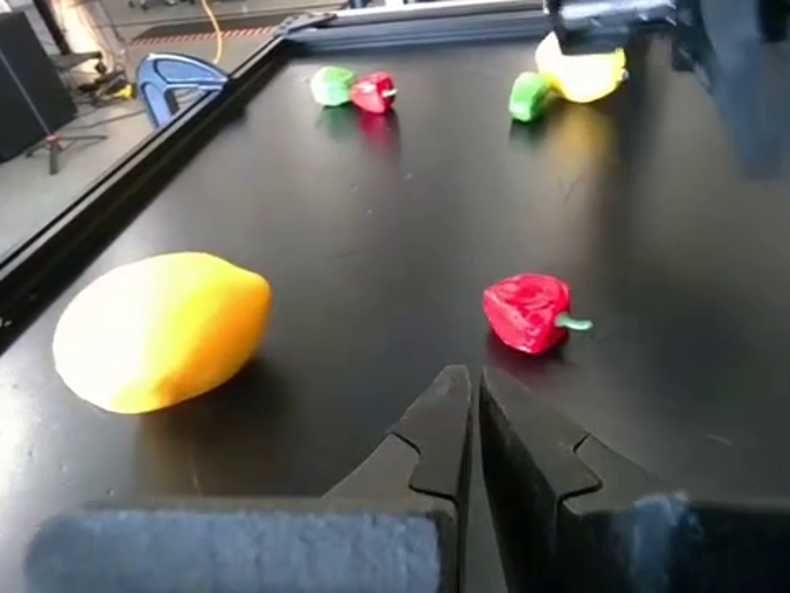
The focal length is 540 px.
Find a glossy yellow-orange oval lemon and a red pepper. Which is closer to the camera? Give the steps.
Glossy yellow-orange oval lemon: pixel (160, 328), depth: about 19.1 cm
Red pepper: pixel (527, 298), depth: about 21.3 cm
Comparison: 19.1 < 21.3
Answer: glossy yellow-orange oval lemon
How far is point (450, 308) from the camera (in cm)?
24.5
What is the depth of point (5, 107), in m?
2.68
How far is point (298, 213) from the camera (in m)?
0.33
